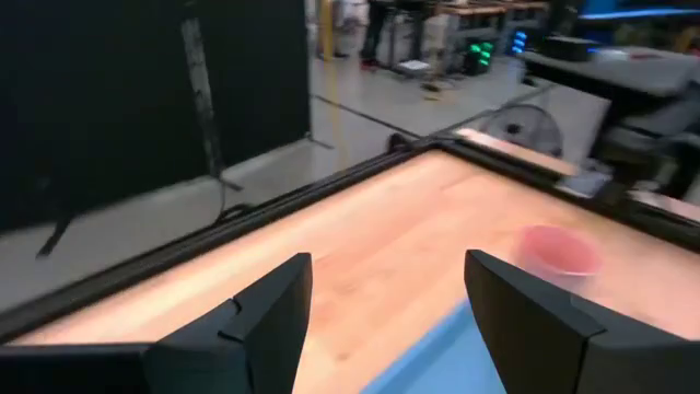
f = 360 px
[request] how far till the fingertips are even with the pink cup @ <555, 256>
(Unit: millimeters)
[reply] 288 mm.
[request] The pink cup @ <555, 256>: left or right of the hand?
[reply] Right.
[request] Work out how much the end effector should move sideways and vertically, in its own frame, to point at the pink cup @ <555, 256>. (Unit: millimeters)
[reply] 238 mm right; 157 mm down.
